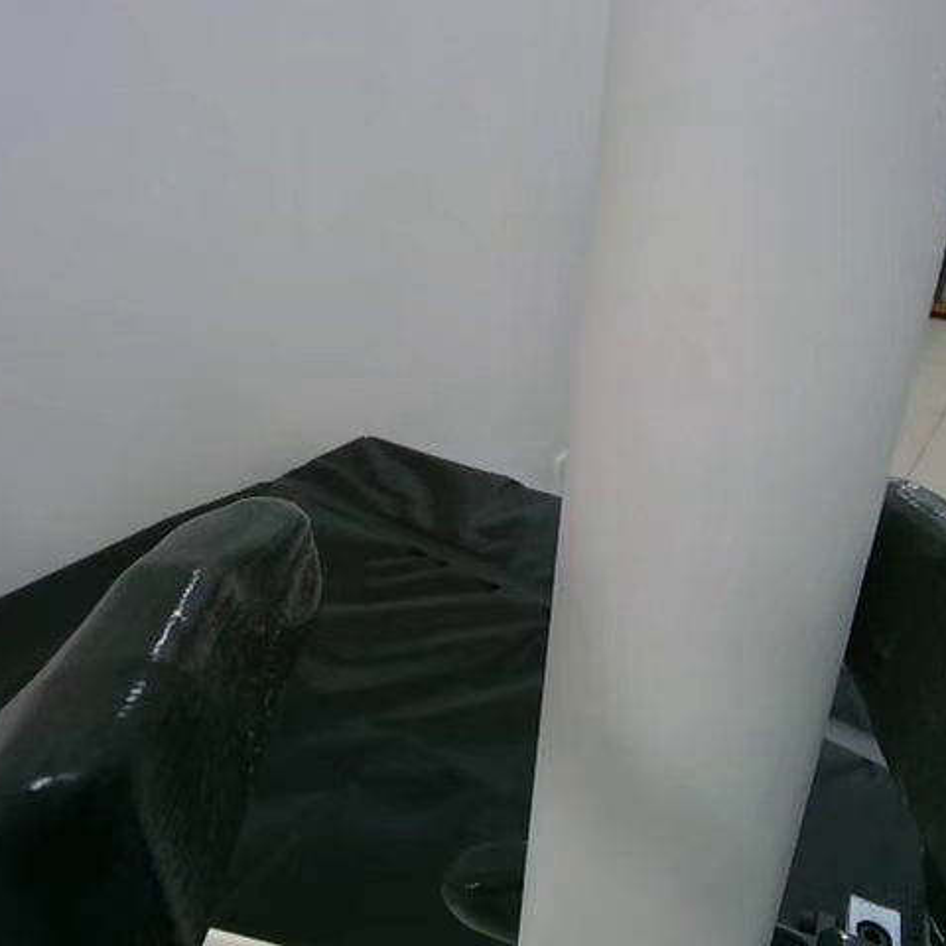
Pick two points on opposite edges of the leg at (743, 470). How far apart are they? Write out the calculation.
True span ≈ 3.1 cm
Opposite edges: (568, 453), (886, 485)
Span in the image = √((886 - 568)² + (485 - 453)²) = 320 px
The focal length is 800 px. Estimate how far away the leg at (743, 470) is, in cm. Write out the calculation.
Distance = focal length · true span / span in the image = 800 · 3.1 / 320 = 7.8 cm
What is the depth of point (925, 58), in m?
0.062
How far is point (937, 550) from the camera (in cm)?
7.5
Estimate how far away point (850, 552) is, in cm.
7.7
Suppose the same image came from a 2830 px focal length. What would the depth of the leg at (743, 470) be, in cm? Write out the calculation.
Distance = focal length · true span / span in the image = 2830 · 3.1 / 320 = 27.4 cm
